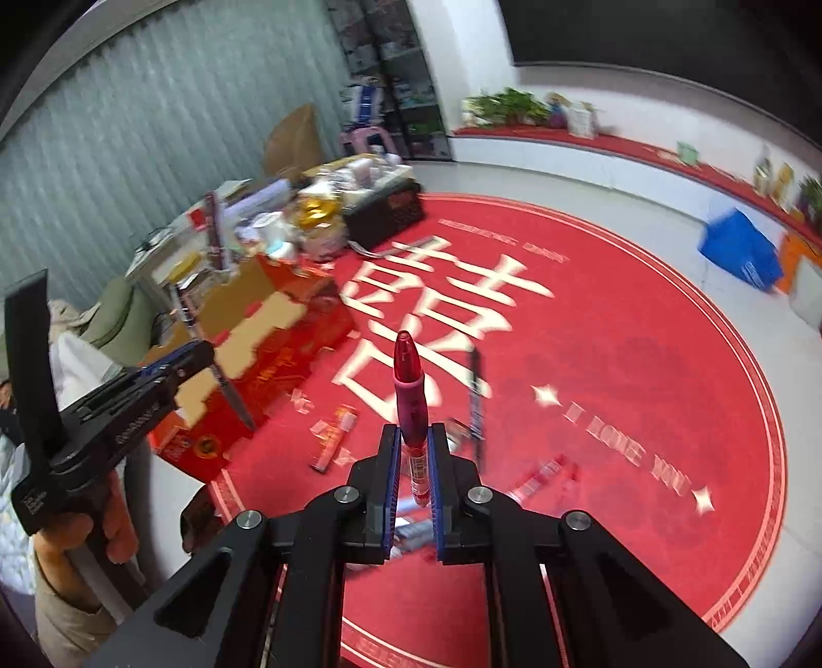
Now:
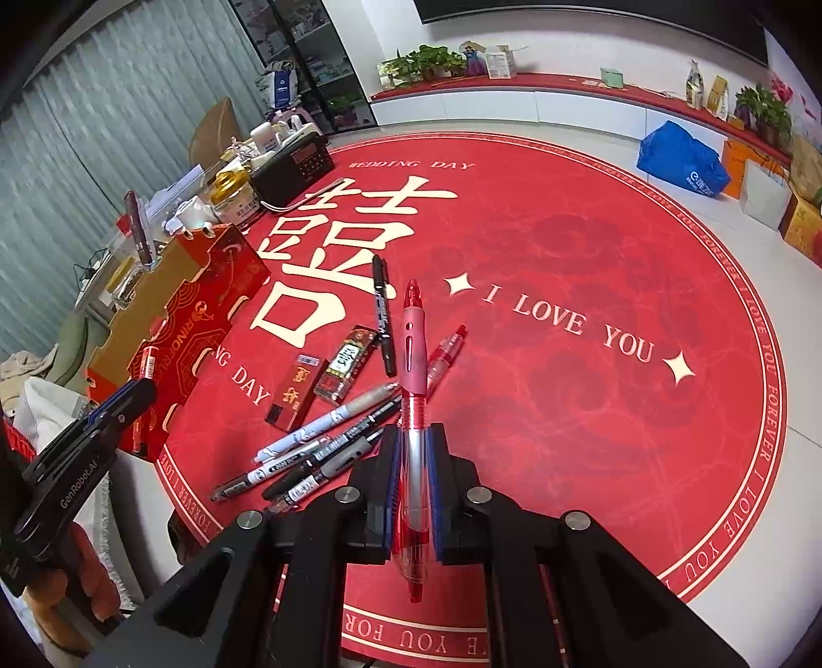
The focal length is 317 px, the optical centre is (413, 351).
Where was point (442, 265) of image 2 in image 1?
[533, 372]
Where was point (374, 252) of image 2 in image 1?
[469, 339]
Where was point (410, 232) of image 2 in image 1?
[505, 325]
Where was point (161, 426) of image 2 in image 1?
[222, 453]
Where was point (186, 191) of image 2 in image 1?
[267, 202]
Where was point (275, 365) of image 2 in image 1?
[361, 431]
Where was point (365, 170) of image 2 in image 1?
[458, 233]
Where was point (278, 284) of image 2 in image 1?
[366, 343]
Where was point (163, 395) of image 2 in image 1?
[232, 425]
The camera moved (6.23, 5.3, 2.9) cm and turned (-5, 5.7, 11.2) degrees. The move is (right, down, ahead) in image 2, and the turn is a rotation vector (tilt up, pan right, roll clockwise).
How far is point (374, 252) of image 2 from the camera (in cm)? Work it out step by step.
Match in image 1: (469, 339)
Lens distortion: small
Corrected for the turn = (469, 339) rotated by (5, -5.7, -11.2) degrees = (431, 304)
Disparity in x = 431 − 374 = 57 px
Pixels from centre = 431 − 413 = 18 px
Depth = (focal length × move right − pixels from centre × move ahead) / disparity = (317 × 6.23 − 18 × 2.9) / 57 = (1974.91 − 52.2) / 57 = 1922.71 / 57 = 33.7 cm
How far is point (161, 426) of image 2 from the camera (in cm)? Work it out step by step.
Match in image 1: (222, 453)
Lens distortion: too large to triangulate
Depth by eye ≈ 27.2 cm
